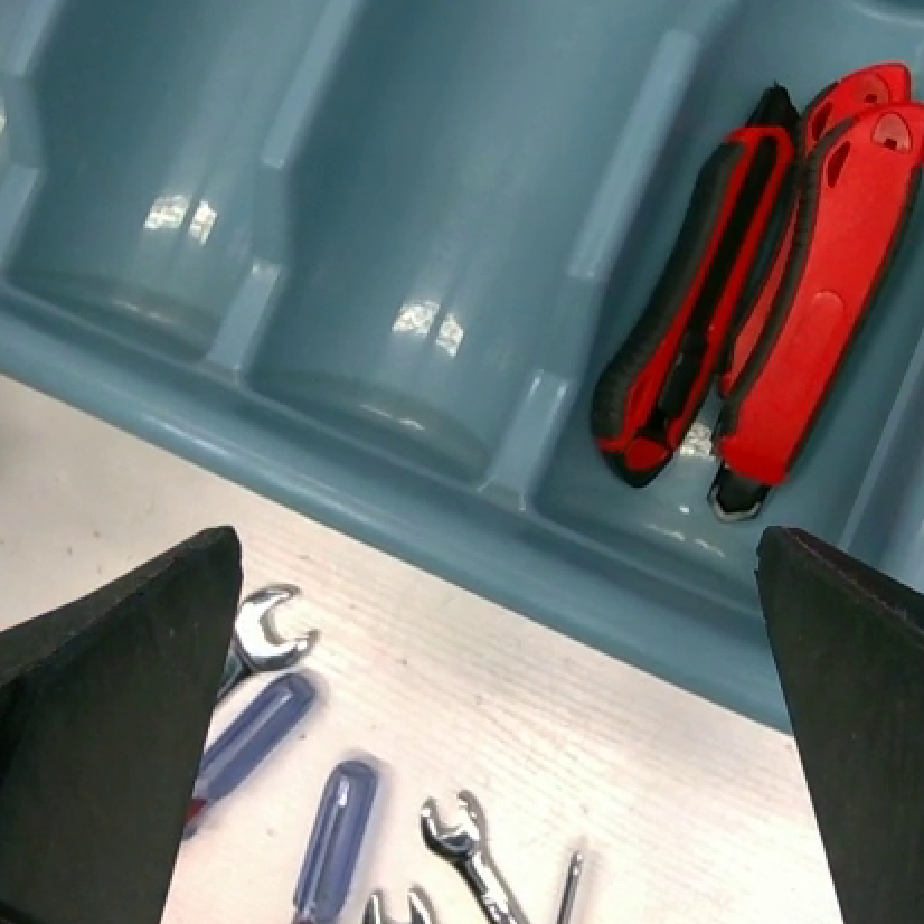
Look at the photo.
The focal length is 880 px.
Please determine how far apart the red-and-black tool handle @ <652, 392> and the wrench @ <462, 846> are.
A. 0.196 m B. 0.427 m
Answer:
A
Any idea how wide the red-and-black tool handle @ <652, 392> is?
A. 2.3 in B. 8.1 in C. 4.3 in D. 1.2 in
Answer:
D
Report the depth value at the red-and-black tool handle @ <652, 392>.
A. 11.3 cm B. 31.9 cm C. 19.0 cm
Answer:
B
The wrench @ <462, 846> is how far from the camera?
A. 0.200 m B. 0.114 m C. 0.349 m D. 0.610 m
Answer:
C
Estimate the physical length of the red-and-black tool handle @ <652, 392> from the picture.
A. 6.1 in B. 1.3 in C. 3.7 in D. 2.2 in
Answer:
A
